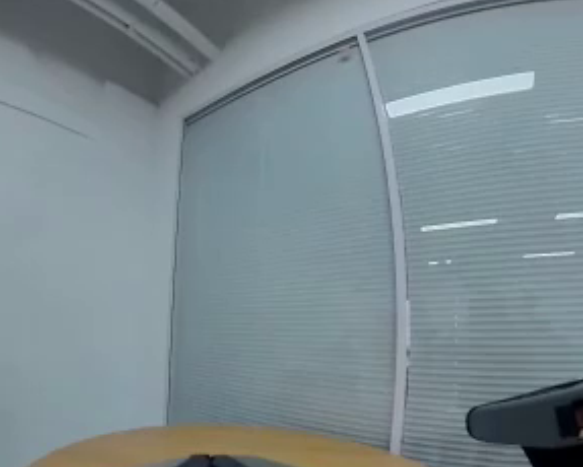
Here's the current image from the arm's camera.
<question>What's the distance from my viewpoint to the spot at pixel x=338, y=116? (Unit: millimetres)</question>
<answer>1389 millimetres.</answer>
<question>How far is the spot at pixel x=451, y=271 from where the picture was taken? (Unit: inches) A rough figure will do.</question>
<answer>39 inches.</answer>
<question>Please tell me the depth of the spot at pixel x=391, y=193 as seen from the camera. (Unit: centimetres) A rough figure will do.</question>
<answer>115 centimetres.</answer>
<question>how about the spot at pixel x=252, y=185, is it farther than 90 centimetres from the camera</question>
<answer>Yes.</answer>
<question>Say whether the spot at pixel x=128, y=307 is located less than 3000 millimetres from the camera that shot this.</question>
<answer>Yes.</answer>
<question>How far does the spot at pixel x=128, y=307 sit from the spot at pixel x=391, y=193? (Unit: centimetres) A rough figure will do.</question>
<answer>141 centimetres.</answer>
